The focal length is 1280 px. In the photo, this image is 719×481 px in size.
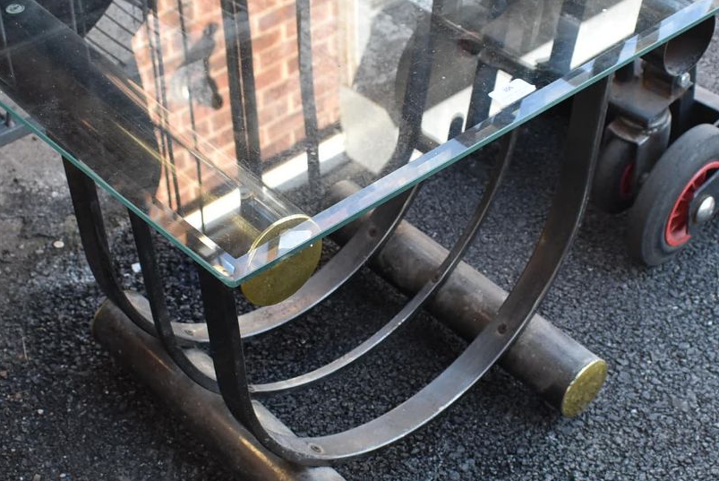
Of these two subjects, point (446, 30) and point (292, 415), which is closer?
point (446, 30)

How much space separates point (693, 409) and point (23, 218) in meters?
1.47

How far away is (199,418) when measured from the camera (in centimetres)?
225

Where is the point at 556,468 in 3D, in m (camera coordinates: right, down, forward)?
(0.36, 0.42, 2.32)

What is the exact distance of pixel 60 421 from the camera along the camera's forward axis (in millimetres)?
2392

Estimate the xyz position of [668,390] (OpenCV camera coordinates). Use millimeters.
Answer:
(604, 292, 2478)

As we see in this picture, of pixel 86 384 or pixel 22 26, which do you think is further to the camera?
pixel 86 384

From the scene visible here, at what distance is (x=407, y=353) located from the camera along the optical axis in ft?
8.36

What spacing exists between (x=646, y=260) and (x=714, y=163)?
0.84 feet

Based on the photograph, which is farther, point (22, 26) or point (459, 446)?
point (459, 446)

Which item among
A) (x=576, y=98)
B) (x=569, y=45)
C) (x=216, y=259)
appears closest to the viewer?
(x=216, y=259)

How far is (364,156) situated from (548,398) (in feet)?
3.10

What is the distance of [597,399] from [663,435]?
15cm

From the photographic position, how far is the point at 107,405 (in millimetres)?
2424

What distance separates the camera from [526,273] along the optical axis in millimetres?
2319

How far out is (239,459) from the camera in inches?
86.0

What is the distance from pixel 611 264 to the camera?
2.76 meters

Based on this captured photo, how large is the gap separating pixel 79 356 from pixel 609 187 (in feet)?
3.86

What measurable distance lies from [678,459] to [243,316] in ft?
2.92

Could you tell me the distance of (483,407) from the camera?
2.44 meters

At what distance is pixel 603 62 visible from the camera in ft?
5.64

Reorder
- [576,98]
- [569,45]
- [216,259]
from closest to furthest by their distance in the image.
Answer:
[216,259] < [569,45] < [576,98]

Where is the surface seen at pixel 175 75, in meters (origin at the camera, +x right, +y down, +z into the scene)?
(-0.24, -0.22, 1.72)
